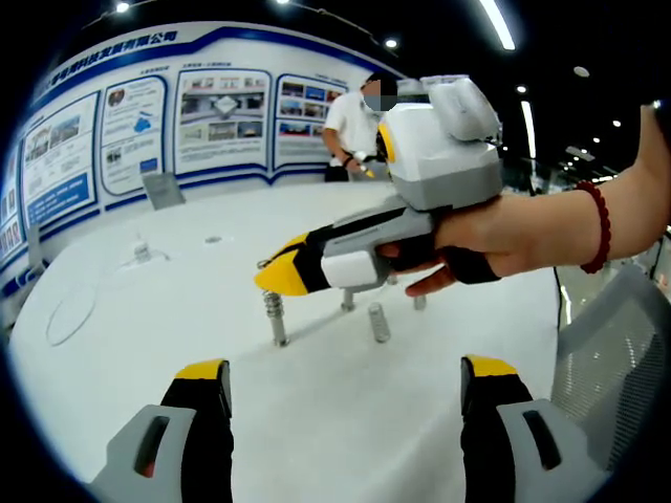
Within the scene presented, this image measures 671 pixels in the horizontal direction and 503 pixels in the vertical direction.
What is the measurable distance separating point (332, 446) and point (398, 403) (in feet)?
0.212

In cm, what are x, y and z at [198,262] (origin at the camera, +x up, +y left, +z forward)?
(-1.0, 25.7, 34.1)

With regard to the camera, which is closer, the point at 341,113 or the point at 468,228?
the point at 468,228

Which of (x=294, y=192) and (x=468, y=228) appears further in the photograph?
(x=294, y=192)

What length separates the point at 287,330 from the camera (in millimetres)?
223

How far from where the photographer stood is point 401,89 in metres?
2.050

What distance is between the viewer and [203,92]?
4.266 ft

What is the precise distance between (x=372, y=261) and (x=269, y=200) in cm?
76.8

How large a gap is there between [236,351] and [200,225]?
0.469 meters

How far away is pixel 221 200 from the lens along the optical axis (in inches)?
31.74

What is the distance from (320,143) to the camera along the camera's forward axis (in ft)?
7.832

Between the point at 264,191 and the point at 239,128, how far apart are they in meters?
1.330

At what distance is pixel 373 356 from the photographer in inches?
7.74

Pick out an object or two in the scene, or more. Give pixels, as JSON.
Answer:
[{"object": "mesh chair", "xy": [613, 367]}]

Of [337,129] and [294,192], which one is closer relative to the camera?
[294,192]

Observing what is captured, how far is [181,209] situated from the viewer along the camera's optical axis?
0.704 metres

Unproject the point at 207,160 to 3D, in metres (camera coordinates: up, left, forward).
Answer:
(0.896, 1.252, 1.651)

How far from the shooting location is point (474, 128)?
86 mm
